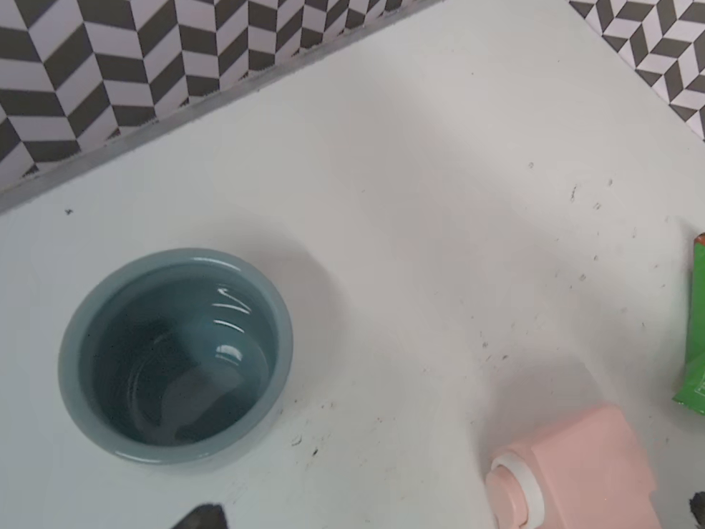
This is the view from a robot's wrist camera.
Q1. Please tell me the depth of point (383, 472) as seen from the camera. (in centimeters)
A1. Approx. 26.8 centimeters.

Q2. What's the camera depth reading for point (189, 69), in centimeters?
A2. Approx. 34.3 centimeters.

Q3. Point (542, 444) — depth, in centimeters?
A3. Approx. 23.2 centimeters.

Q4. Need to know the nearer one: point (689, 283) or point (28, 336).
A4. Point (28, 336).

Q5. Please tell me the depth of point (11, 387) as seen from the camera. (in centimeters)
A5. Approx. 26.2 centimeters.

